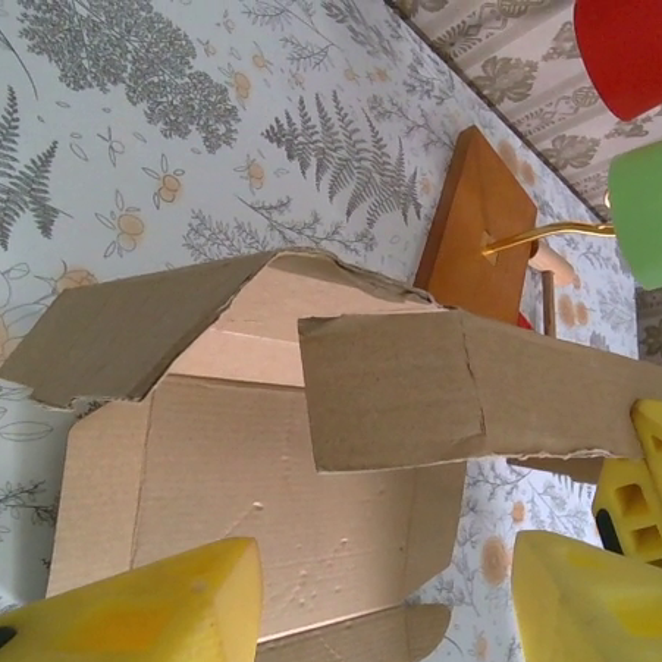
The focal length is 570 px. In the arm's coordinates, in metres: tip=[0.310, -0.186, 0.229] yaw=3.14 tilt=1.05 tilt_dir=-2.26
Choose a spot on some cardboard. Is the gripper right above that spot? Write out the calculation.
Cardboard: pixel (194, 458)
Where the gripper would land: (6, 539)
Error right in the picture ≈ 0.067 m
Error up in the picture ≈ 0.035 m
Picture right, in the arm's axes = (cos(yaw), sin(yaw)) = (cos(3.14), sin(3.14)) = (-1.000, 0.002)
Picture up, in the arm's axes = (-sin(yaw), cos(yaw)) = (-0.002, -1.000)
Move = error right · picture right + error up · picture up = 0.067 · (-1.000, 0.002) + 0.035 · (-0.002, -1.000) = (-0.067, -0.035) m
Goal = tip + move = (0.310, -0.186) + (-0.067, -0.035) = (0.243, -0.221) m
Length of the move = √((-0.067)² + (-0.035)²) = 0.076 m
Lined up (within 0.02 m)? 0.076 ≥ 0.02, so no
